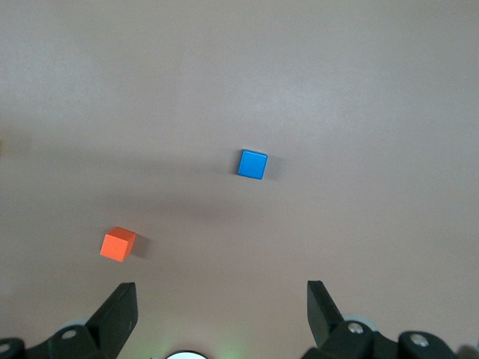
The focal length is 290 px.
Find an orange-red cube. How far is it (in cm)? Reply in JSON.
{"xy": [118, 241], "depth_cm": 60.4}
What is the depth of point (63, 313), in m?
0.695
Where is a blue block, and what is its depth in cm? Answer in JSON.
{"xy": [253, 161], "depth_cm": 57.3}
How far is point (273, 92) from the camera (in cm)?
59.2
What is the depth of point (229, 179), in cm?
62.6
